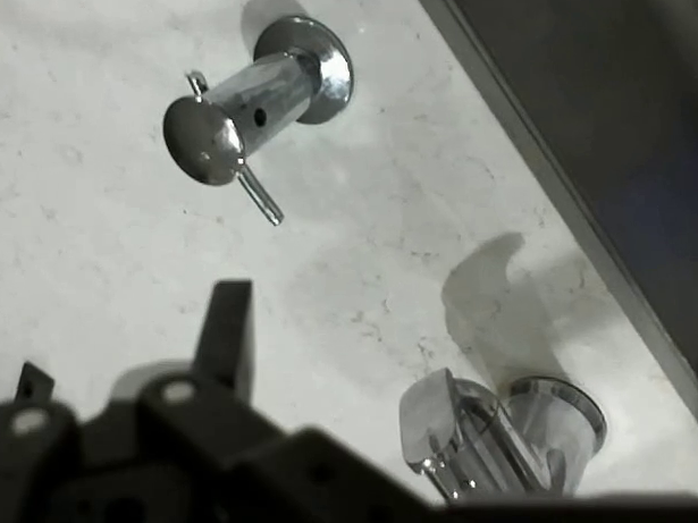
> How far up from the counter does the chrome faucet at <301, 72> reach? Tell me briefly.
Its top is 81 mm up.
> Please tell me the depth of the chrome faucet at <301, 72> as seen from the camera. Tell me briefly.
Approximately 353 mm.
